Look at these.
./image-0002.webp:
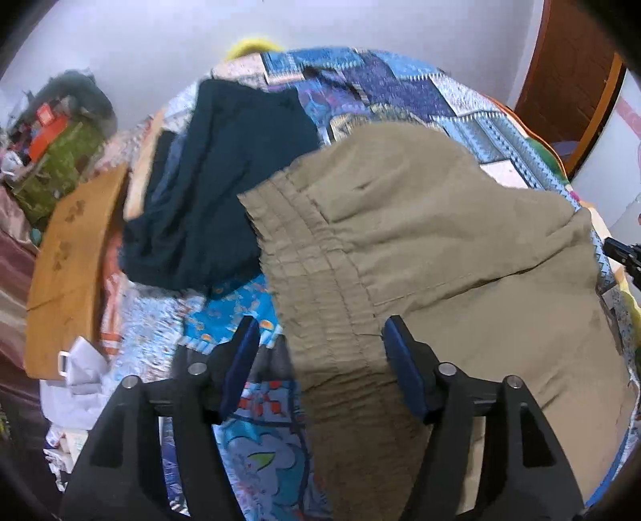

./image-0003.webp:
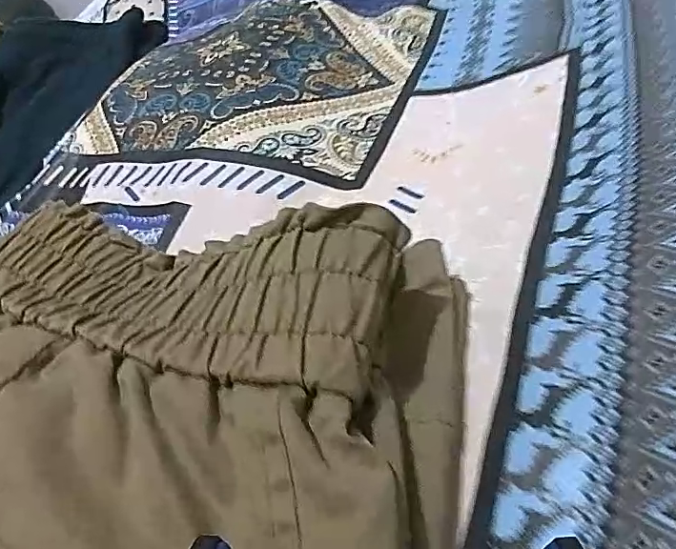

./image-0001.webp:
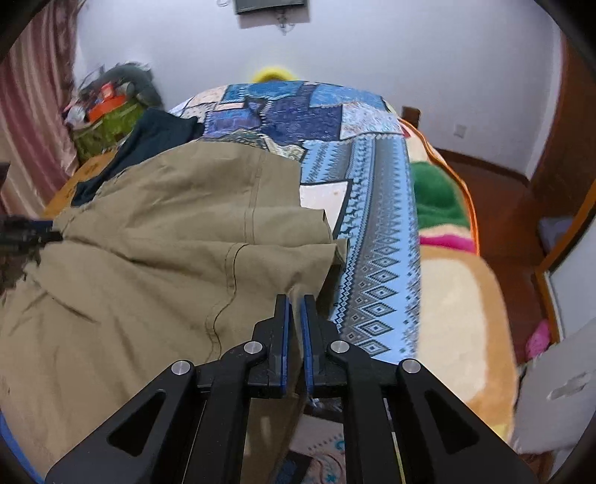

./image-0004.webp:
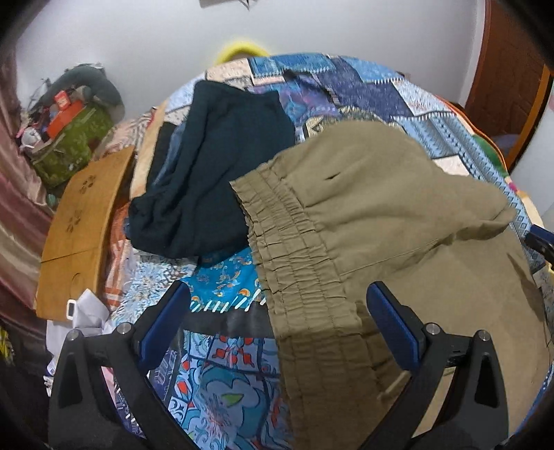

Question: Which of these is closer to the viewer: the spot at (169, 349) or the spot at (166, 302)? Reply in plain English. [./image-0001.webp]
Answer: Between the spot at (169, 349) and the spot at (166, 302), the one more in the foreground is the spot at (169, 349).

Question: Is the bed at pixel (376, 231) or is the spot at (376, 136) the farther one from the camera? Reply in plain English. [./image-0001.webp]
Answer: Of the two, the bed at pixel (376, 231) and the spot at (376, 136), the farther is the spot at (376, 136).

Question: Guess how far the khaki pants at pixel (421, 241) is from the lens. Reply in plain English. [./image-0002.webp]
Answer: The estimated depth of the khaki pants at pixel (421, 241) from the camera is 15.7 cm.

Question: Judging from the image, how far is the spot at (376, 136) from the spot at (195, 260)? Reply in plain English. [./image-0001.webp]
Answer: The 3D distance between the spot at (376, 136) and the spot at (195, 260) comes to 36.1 cm.

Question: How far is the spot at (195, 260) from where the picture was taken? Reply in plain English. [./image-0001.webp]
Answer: The z-distance from the camera to the spot at (195, 260) is 16.9 cm.

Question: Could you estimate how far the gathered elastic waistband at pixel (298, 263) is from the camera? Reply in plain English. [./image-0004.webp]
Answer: The z-distance from the camera to the gathered elastic waistband at pixel (298, 263) is 15.7 cm.

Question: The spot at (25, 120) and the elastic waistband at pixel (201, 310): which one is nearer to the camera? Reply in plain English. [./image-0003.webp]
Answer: Comparing how far the spot at (25, 120) and the elastic waistband at pixel (201, 310) are from the camera, the nearer is the elastic waistband at pixel (201, 310).

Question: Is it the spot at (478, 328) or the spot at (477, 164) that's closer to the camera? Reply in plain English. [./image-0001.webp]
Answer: Of the spot at (477, 164) and the spot at (478, 328), the one nearer the lens is the spot at (478, 328).

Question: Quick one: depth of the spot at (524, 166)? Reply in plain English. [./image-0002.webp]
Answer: As far as I can tell, the spot at (524, 166) is 30.1 cm from the camera.

